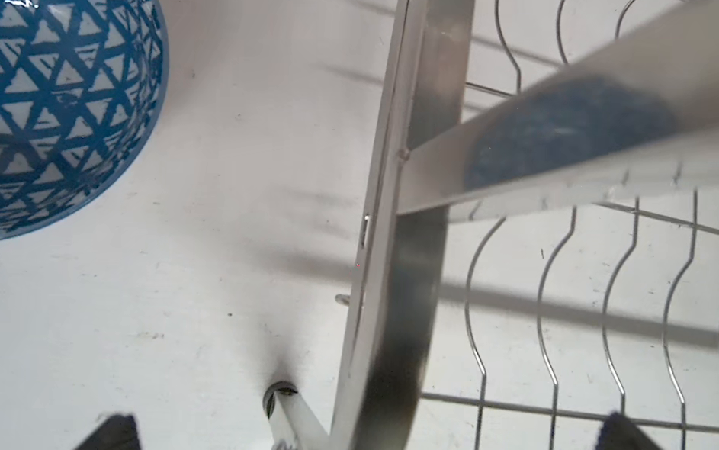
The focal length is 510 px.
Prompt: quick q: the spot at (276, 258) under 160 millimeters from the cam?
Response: no

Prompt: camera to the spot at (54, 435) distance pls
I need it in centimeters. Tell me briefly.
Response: The depth of the spot at (54, 435) is 21.8 centimeters.

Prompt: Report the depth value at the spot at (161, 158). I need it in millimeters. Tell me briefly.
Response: The spot at (161, 158) has a depth from the camera of 232 millimeters.

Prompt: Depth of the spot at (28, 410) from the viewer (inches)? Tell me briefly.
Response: The estimated depth of the spot at (28, 410) from the camera is 8.5 inches.

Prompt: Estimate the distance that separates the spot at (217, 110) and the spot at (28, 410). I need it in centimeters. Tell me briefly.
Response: The distance of the spot at (217, 110) from the spot at (28, 410) is about 13.6 centimeters.

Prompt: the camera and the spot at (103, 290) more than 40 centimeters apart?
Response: no

